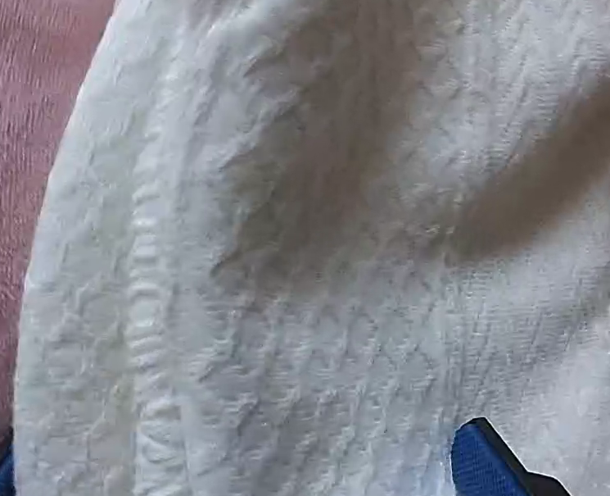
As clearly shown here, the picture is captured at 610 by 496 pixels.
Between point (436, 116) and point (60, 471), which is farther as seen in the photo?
point (436, 116)

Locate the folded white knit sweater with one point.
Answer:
[367, 150]

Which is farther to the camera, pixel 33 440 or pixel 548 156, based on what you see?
pixel 548 156

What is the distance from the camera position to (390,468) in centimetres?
10.7

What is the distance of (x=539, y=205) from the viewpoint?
141mm

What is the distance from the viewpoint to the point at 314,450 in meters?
0.098

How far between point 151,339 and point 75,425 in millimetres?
21

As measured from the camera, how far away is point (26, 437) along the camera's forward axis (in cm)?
7.8

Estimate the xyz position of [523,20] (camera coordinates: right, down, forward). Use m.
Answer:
(0.062, -0.064, 0.124)

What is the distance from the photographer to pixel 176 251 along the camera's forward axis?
0.089 m

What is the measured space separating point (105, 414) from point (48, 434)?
0.011 m

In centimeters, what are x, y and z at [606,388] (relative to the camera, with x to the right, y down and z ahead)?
(10.5, 4.4, 14.9)

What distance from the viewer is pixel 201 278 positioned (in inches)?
3.52

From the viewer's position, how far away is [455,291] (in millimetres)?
127

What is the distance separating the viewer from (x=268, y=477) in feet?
0.298

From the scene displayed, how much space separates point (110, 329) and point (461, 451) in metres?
0.085

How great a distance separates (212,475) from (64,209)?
56mm
